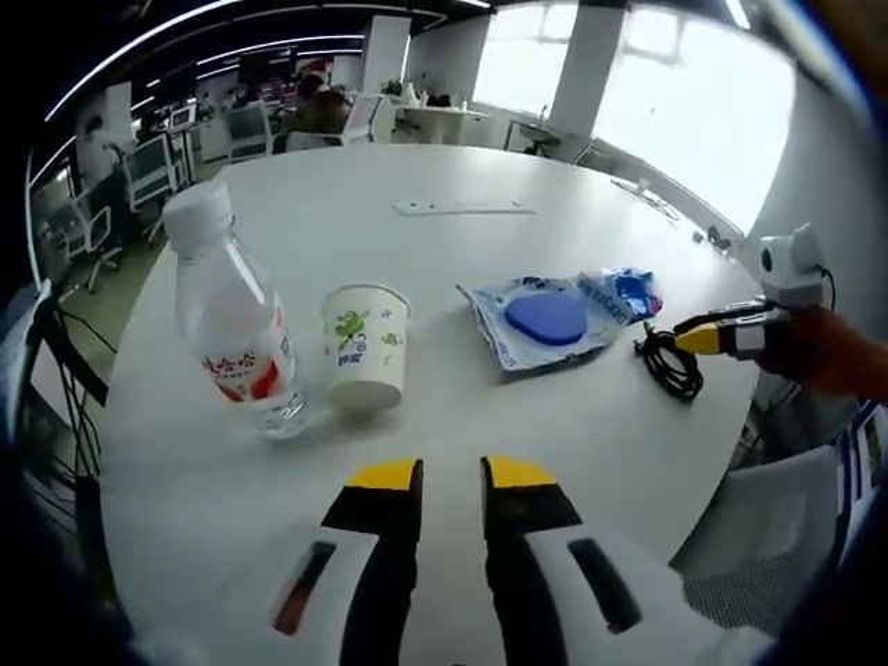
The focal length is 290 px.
(1) Does the blue tissue pack at (x=537, y=322) fall short of being as close to the camera as the bottle at (x=229, y=312)?
Solution: yes
(2) Seen from the camera, does reaching the white paper cup at (x=365, y=315) from its right put the hand between the blue tissue pack at (x=537, y=322) and the white paper cup at (x=365, y=315)?
Solution: yes
(3) If someone who confuses left with right were asked to point at the object on the left here, which would they point at, the white paper cup at (x=365, y=315) or the blue tissue pack at (x=537, y=322)?
Solution: the blue tissue pack
